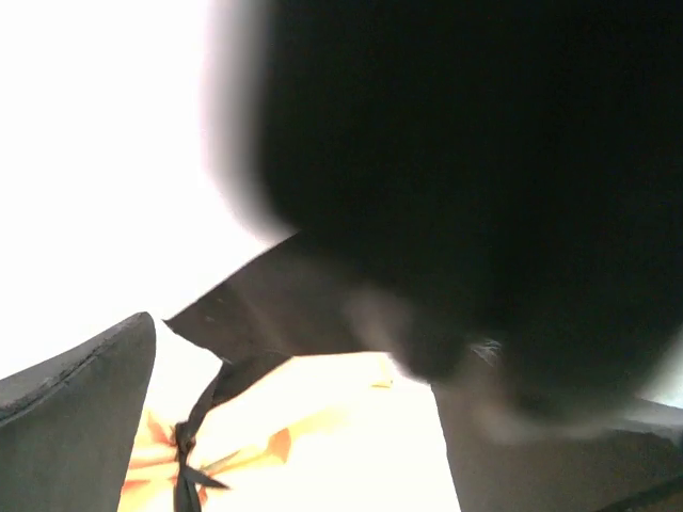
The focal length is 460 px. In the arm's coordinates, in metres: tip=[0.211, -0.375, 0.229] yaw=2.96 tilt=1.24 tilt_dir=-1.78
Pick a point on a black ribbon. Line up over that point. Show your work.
Black ribbon: pixel (195, 479)
Going straight down, the gripper lands at: (269, 380)
Offset right in the picture ≈ -0.049 m
Offset up in the picture ≈ -0.068 m
Picture right, in the arm's axes = (cos(yaw), sin(yaw)) = (cos(2.96), sin(2.96)) = (-0.984, 0.181)
Picture up, in the arm's axes = (-sin(yaw), cos(yaw)) = (-0.181, -0.984)
Move = offset right × picture right + offset up × picture up = -0.049 × (-0.984, 0.181) + (-0.068) × (-0.181, -0.984) = (0.061, 0.058) m
New position = tip + move = (0.211, -0.375) + (0.061, 0.058) = (0.272, -0.317) m
Distance to move = √(0.061² + 0.058²) = 0.084 m
Already lined up (within 0.02 m)? 0.084 ≥ 0.02, so no
